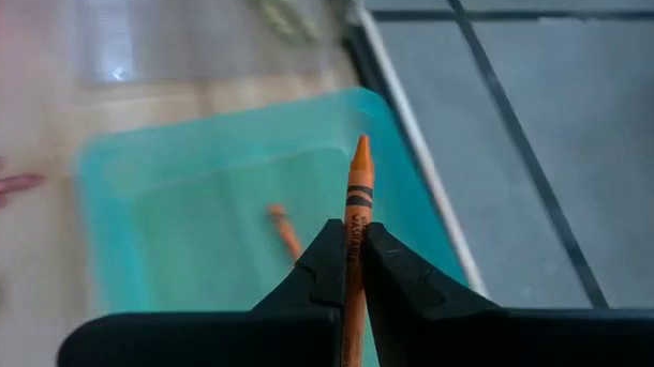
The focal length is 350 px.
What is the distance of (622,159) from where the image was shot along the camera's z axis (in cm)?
157.4

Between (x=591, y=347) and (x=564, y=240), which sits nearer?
(x=591, y=347)

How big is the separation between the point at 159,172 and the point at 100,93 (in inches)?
3.14

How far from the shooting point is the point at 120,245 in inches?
8.77

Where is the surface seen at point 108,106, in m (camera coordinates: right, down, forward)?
(-0.165, -0.058, 0.261)

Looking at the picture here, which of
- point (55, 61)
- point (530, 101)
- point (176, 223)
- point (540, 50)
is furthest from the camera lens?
point (540, 50)

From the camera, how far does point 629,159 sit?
1.58m

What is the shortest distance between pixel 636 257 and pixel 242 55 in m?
1.78

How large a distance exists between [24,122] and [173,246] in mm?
139

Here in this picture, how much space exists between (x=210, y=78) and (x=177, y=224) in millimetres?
125

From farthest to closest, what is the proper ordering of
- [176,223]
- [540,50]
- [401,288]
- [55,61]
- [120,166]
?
[540,50] → [55,61] → [176,223] → [120,166] → [401,288]

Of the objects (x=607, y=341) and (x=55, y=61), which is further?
(x=55, y=61)

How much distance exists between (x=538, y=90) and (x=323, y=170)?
1.71m

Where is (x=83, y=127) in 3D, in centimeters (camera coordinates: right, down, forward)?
(-17.7, -4.0, 25.0)

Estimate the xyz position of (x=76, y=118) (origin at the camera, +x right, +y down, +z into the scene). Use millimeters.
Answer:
(-183, -48, 252)

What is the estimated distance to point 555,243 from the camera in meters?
1.33

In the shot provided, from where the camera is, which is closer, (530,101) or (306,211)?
(306,211)

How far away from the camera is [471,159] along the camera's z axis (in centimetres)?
137.4

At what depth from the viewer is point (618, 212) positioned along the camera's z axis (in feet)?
4.79

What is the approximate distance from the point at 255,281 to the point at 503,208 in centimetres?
130.9

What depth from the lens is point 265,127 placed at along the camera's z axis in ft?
0.78

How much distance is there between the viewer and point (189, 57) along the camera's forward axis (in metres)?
0.29

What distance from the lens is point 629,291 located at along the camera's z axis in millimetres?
1331
